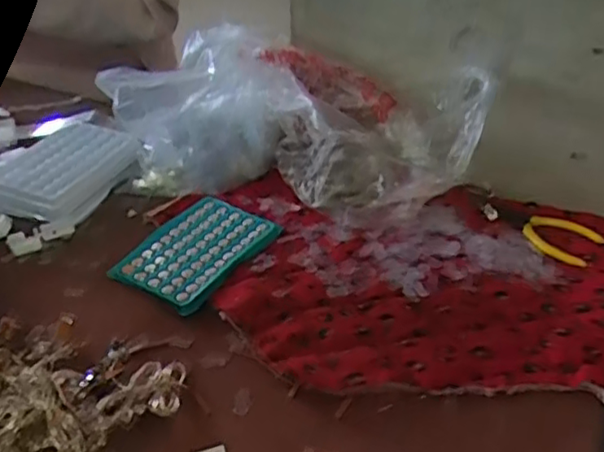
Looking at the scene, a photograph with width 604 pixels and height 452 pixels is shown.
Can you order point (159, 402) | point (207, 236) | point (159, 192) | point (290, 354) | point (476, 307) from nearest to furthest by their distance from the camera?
1. point (159, 402)
2. point (290, 354)
3. point (476, 307)
4. point (207, 236)
5. point (159, 192)

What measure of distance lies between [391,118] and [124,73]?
24.6 centimetres

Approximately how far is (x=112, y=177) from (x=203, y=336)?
236mm

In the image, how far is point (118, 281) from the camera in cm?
53.1

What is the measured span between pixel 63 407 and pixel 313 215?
0.934 ft

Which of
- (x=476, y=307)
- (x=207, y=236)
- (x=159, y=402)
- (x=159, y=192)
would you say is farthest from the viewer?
(x=159, y=192)

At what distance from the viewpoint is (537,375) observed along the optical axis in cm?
44.4

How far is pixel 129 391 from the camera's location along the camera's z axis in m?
0.419

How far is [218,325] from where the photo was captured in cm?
47.8

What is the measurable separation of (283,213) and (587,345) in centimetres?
28.2

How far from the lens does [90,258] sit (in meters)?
0.559

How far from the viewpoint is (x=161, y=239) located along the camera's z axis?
1.856 ft

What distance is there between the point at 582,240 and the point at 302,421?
31.5 cm

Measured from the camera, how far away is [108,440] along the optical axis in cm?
40.2

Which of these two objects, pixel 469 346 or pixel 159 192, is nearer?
pixel 469 346

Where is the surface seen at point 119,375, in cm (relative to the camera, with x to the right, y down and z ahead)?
(-12.6, 10.3, 43.6)

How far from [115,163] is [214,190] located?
0.107m

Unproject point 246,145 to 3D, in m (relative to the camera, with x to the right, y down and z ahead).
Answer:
(-0.055, -0.079, 0.627)

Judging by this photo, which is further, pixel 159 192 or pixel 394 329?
pixel 159 192

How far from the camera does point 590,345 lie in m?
0.465

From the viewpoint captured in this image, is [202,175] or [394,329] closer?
[394,329]

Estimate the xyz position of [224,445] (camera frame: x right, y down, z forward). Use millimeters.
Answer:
(-50, 141, 407)

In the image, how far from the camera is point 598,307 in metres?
0.500
